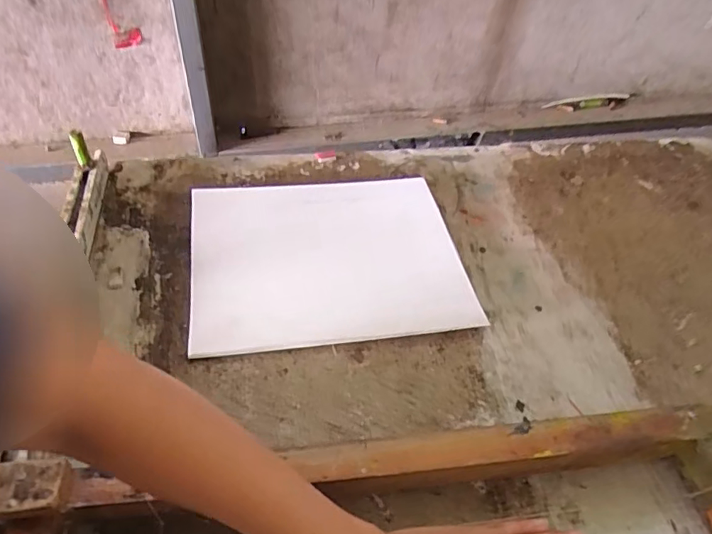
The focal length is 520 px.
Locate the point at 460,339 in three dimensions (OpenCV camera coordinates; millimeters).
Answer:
(98, 69, 496)

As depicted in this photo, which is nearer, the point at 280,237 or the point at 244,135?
the point at 280,237

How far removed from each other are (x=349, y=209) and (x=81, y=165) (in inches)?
11.93

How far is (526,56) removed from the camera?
3.449ft

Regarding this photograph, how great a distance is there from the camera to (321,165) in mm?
654

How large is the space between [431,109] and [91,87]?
0.661 metres

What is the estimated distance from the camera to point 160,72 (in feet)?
2.977

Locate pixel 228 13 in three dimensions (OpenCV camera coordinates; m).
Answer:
(-0.202, -0.401, 0.811)

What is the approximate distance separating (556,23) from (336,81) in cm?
43.2

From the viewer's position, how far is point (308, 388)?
452 millimetres

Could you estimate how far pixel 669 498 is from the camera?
0.411 meters

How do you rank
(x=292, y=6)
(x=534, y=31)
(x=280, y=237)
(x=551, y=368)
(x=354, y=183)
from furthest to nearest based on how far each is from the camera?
(x=534, y=31), (x=292, y=6), (x=354, y=183), (x=280, y=237), (x=551, y=368)

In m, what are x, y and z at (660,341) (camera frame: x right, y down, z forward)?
(0.286, 0.070, 0.508)

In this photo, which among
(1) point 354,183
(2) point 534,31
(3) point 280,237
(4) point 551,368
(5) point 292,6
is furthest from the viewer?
(2) point 534,31

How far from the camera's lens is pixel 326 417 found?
1.425 feet

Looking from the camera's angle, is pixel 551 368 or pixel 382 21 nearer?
pixel 551 368

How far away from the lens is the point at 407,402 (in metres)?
0.451

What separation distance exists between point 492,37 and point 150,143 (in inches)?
27.22

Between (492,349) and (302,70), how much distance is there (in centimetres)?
68.3

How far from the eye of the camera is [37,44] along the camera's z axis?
0.831 metres

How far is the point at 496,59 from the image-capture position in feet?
3.421

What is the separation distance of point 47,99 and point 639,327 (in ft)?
3.271

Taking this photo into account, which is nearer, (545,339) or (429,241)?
(545,339)
